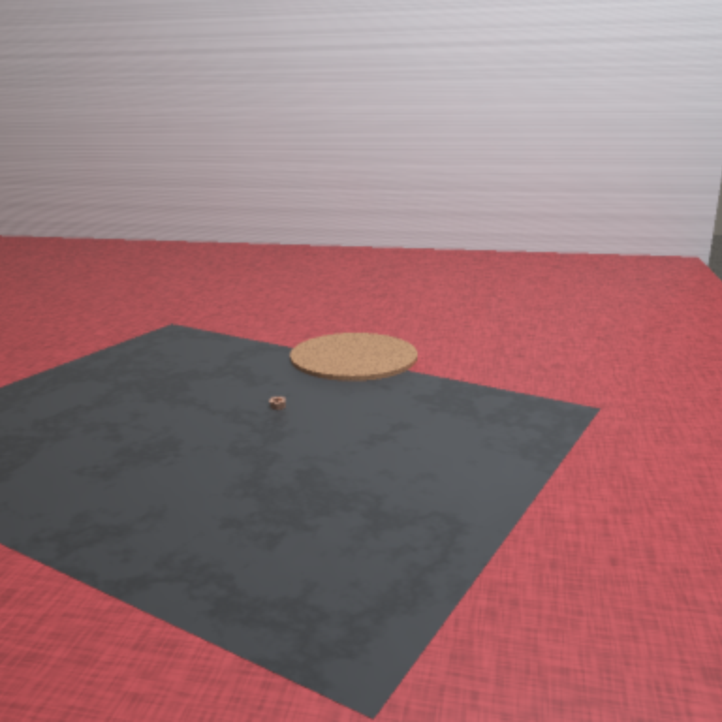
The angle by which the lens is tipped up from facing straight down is 70 deg.
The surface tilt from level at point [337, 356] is 0 deg.
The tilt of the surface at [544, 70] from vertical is 0 deg.
